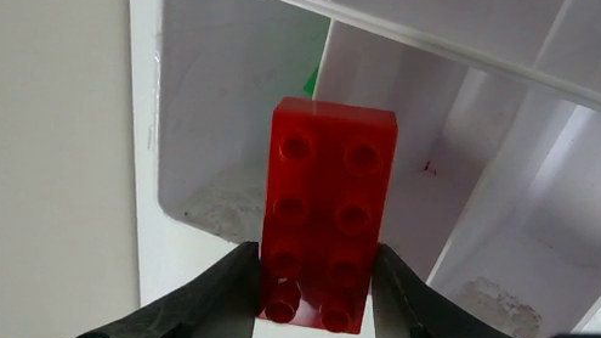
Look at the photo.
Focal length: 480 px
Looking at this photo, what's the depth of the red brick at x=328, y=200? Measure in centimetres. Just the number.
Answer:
13.0
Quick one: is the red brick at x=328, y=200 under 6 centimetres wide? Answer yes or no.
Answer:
yes
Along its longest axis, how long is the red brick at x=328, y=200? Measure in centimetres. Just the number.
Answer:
6.8
